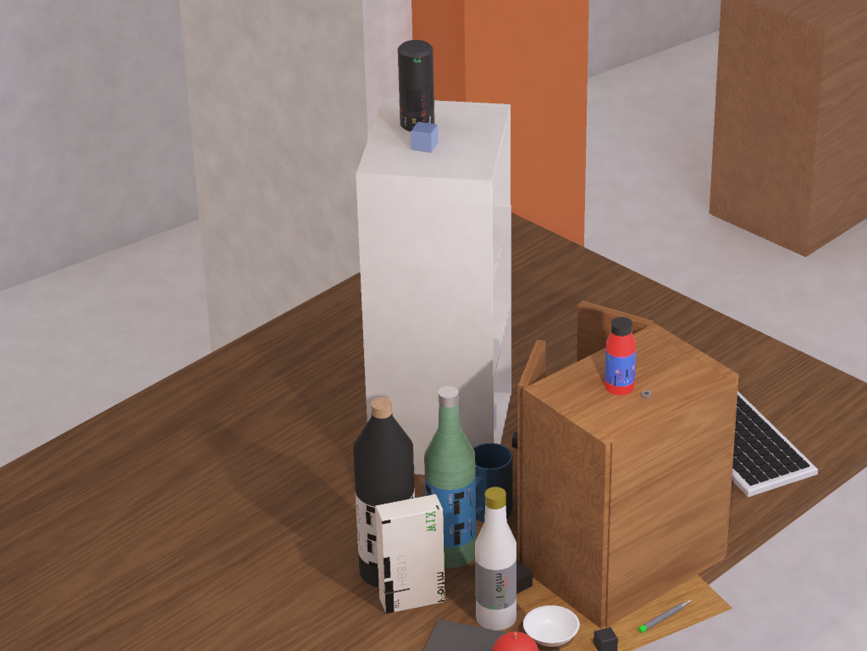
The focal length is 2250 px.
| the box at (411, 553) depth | 3.29 meters |
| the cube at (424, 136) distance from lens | 3.36 meters |
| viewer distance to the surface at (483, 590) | 3.27 meters |
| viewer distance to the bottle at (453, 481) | 3.33 meters |
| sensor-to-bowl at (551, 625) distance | 3.31 meters |
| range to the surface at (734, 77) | 5.74 meters |
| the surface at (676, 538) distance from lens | 3.32 meters |
